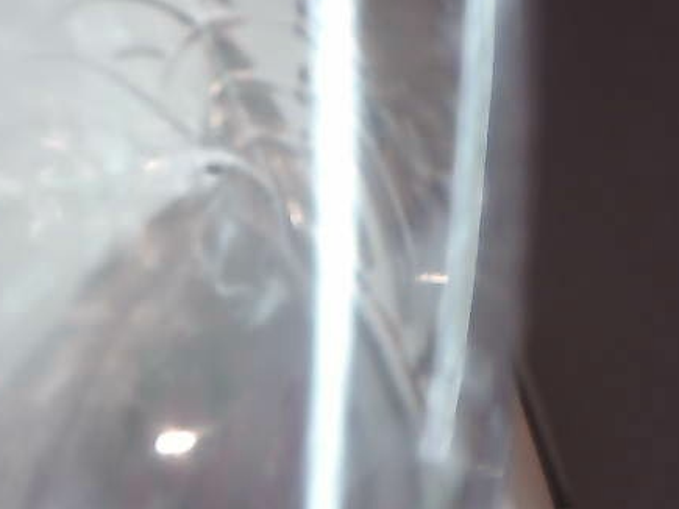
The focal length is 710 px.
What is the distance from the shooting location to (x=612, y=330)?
0.602 meters

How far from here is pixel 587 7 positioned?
0.512 meters

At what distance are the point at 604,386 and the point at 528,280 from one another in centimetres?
10.9

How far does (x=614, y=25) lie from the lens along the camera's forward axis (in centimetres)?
50.8

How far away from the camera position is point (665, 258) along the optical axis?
557 mm

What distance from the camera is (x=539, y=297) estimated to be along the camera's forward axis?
24.31 inches

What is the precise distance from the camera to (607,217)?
1.866 feet

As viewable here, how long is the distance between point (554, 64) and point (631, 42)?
53 mm

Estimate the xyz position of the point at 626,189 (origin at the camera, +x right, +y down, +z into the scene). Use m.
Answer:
(0.214, -0.049, 0.550)

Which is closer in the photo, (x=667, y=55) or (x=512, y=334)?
(x=667, y=55)

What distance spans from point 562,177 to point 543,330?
0.453 ft

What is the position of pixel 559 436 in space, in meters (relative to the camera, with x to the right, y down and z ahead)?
(0.196, 0.162, 0.663)

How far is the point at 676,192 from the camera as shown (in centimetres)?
53.4

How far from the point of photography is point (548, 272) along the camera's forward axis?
605 mm

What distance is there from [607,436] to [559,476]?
0.242ft

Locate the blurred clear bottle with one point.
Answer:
(245, 286)

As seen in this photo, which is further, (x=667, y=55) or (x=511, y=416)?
(x=511, y=416)
